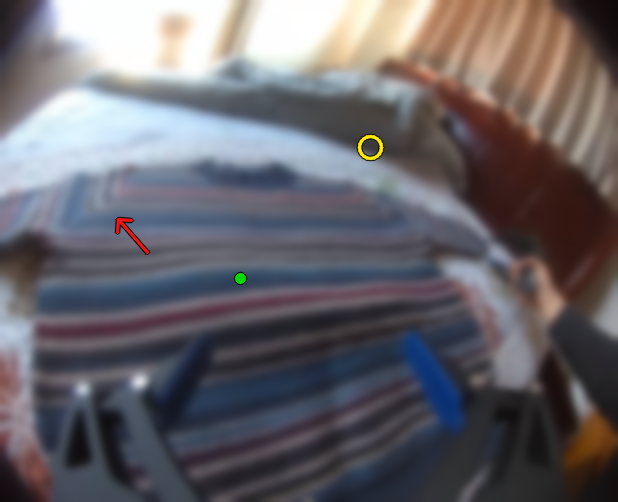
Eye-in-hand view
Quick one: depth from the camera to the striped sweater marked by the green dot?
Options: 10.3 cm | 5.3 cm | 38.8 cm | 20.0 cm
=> 20.0 cm
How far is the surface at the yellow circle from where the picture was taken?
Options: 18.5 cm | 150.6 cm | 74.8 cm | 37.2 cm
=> 74.8 cm
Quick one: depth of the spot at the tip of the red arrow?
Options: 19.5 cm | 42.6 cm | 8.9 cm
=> 19.5 cm
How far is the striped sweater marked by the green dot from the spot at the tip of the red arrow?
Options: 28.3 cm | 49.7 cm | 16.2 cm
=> 16.2 cm
